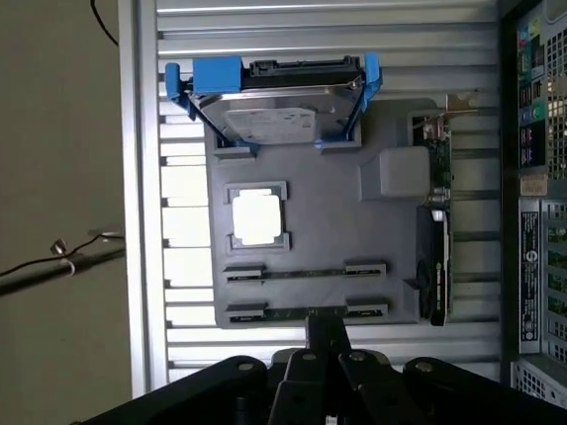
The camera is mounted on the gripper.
1. What distance separates the processor chip @ (x=254, y=217) from the camera in metres? Digits only.
0.352
2. Looking at this photo, what's the depth of the grey tray @ (x=316, y=212) in metres? Digits only.
0.362
3. Is the distance from the camera to the green expansion card @ (x=434, y=221) greater than the distance to point (x=310, y=212)? True or false?
false
